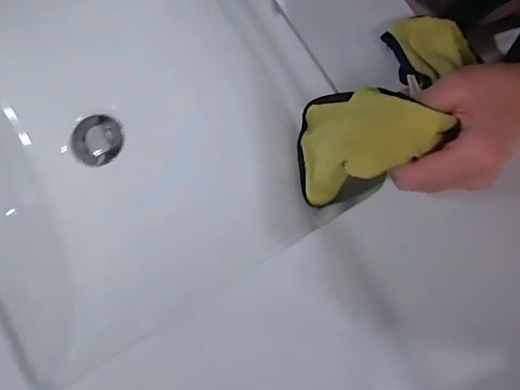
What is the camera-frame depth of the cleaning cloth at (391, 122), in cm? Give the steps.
Edge pixels: (303, 196), (467, 39)
True span parallel to the image plane ~ 17.3 cm
Span in pixels = sqrt((467 - 303)**2 + (196 - 39)**2) = 227 px
Focal length ~ 460 px
Depth = focal length * true span / span in pixels = 460 * 17.3 / 227 = 35.1 cm
